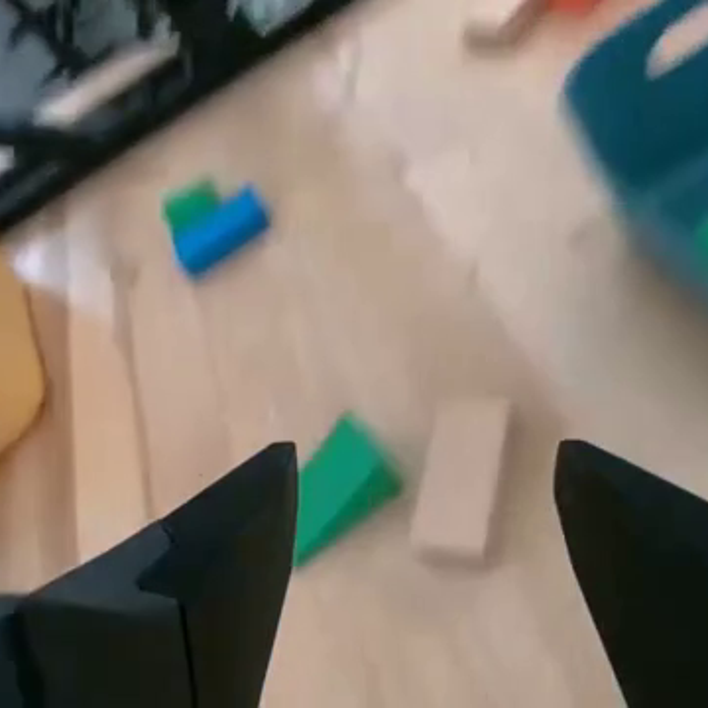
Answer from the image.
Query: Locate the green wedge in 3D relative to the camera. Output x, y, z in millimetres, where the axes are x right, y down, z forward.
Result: (-7, 51, 247)
